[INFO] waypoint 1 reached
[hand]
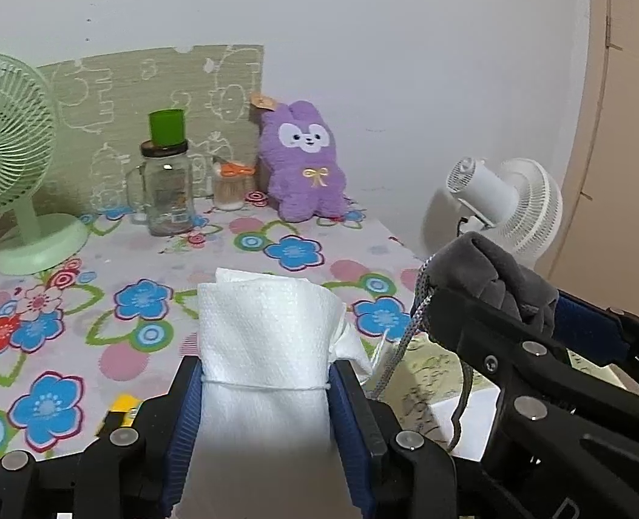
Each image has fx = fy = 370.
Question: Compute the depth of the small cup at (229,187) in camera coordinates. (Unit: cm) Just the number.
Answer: 60.0

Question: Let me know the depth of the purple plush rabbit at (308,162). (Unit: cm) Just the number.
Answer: 59.2

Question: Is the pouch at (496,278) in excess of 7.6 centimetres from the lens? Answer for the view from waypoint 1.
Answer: Yes

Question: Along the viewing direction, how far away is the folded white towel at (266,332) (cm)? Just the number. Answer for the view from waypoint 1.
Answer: 10.3

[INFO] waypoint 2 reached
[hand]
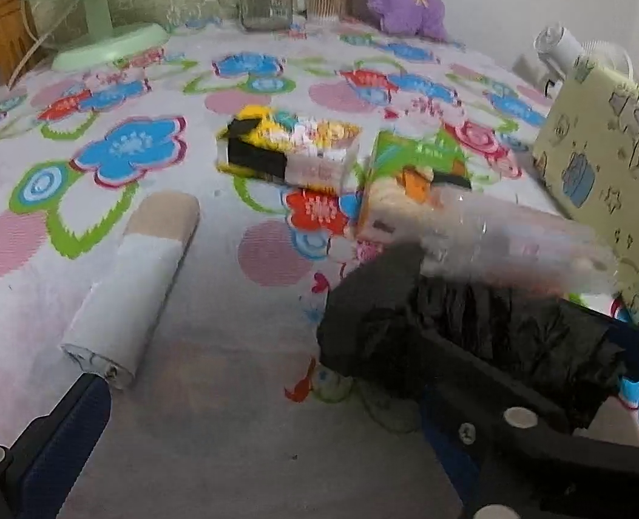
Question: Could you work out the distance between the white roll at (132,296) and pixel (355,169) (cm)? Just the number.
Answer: 14.4

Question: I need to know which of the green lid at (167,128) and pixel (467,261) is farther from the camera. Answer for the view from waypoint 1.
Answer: green lid at (167,128)

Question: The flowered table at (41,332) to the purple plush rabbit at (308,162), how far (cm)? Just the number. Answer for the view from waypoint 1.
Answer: 46.1

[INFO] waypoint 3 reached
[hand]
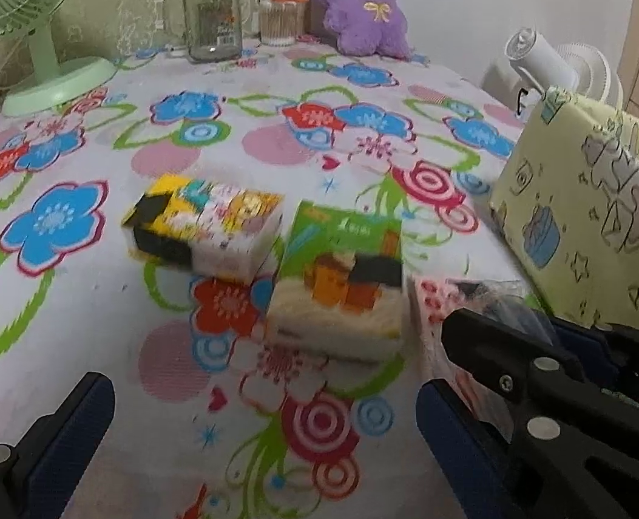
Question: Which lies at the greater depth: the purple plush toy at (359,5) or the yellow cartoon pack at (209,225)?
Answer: purple plush toy

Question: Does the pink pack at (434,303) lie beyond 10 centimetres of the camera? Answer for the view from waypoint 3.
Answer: Yes

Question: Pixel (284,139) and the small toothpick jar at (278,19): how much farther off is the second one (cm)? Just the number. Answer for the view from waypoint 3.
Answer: 18.8

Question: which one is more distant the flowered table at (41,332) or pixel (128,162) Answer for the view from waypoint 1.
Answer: pixel (128,162)

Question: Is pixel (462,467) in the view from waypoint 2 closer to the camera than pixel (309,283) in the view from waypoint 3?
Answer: Yes

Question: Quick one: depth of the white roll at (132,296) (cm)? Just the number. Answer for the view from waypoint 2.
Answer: 12.4

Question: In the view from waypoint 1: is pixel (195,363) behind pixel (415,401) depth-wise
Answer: No

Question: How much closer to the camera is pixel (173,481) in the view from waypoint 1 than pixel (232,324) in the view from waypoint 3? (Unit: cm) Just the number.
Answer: 9.6

